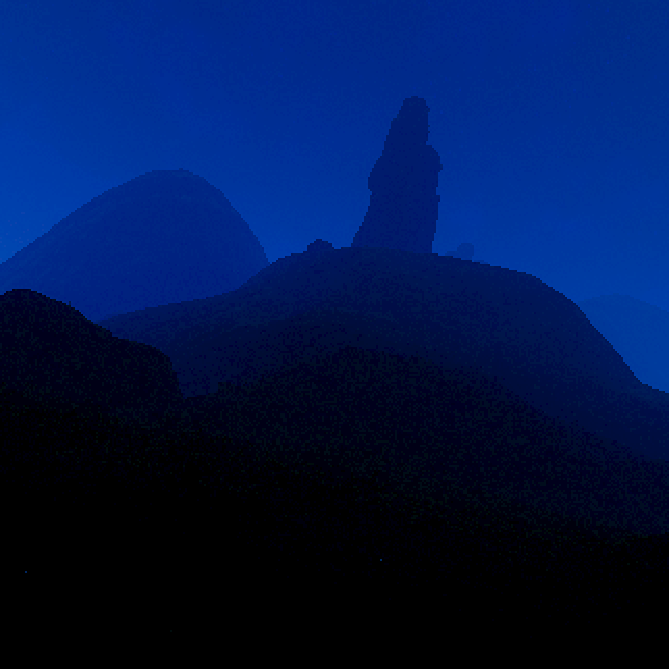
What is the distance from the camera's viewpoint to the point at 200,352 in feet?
181

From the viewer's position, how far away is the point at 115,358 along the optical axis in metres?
30.2

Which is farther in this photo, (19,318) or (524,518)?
(19,318)

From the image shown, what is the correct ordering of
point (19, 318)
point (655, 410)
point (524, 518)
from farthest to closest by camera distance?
point (655, 410), point (19, 318), point (524, 518)

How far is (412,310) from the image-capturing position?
65626mm

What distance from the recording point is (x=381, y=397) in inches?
1370

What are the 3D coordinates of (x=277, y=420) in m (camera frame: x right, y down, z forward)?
(-2.63, 3.91, 30.31)

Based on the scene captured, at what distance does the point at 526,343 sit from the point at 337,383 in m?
35.2

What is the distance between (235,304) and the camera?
2927 inches

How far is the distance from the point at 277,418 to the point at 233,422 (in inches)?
91.1

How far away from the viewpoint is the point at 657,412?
6099 cm

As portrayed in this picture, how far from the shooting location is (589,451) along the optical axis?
39.5m

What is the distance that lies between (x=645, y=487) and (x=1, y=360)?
34.2m

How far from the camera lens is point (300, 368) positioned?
126 ft

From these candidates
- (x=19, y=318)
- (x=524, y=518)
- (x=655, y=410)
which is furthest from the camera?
(x=655, y=410)

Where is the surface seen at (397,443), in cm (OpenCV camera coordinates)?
(279, 491, 3035)

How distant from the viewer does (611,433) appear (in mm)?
55787

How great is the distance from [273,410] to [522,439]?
13645 millimetres

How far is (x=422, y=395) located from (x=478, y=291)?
134 ft

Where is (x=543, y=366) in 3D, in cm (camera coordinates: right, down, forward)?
(1801, 308, 6253)

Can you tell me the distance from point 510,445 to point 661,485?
10046 millimetres

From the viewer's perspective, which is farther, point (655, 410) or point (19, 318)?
point (655, 410)
